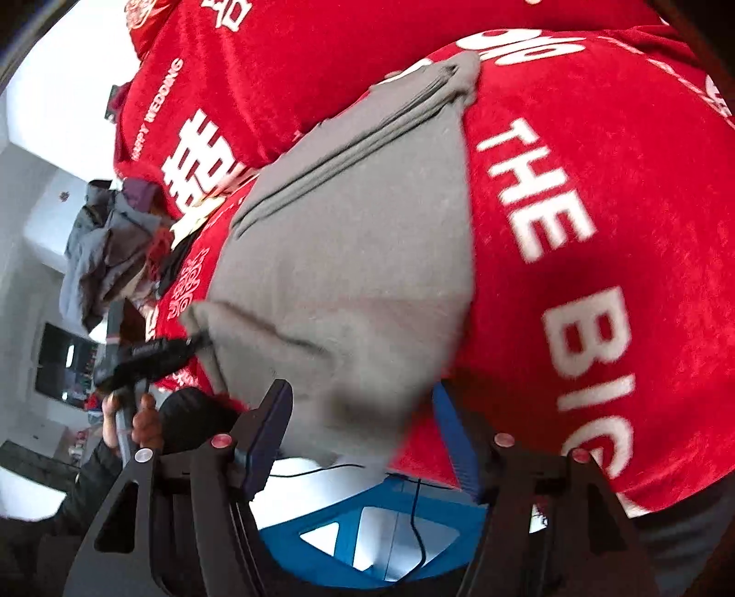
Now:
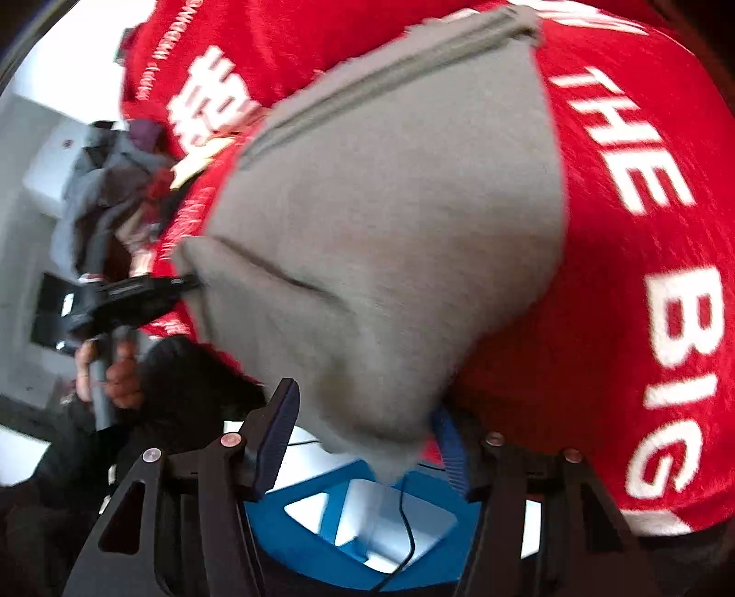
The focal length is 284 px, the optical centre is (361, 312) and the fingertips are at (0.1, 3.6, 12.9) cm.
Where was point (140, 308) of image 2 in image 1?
[158, 364]
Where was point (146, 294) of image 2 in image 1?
[164, 353]
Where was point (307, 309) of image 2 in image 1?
[296, 358]
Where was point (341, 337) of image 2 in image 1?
[325, 379]
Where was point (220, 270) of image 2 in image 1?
[225, 330]
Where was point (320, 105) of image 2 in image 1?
[298, 180]
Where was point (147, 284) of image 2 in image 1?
[165, 344]
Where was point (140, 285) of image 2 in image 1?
[158, 345]
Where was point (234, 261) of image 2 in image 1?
[236, 322]
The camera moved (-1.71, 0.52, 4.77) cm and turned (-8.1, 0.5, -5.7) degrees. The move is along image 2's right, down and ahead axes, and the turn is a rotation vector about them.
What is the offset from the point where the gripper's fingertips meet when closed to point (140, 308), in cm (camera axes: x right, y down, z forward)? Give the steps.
Match in image 1: (158, 364)
Lens distortion: too large to triangulate
Depth ≈ 23.9 cm
Right of the camera ≈ -24.1 cm
Down from the camera ≈ -0.4 cm
From the fingertips = (right, down, depth) - fingertips = (-24.1, -0.4, 23.9) - (0.1, 3.6, 12.9) = (-24.2, -4.0, 11.0) cm
Between the fingers? no
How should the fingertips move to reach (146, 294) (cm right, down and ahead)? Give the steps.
Match in image 1: (164, 353)
Lens distortion: too large to triangulate
Depth ≈ 22.8 cm
Right of the camera ≈ -21.9 cm
Down from the camera ≈ -1.8 cm
From the fingertips = (right, down, depth) - fingertips = (-21.9, -1.8, 22.8) - (0.1, 3.6, 12.9) = (-22.0, -5.4, 9.9) cm
Between the fingers? no
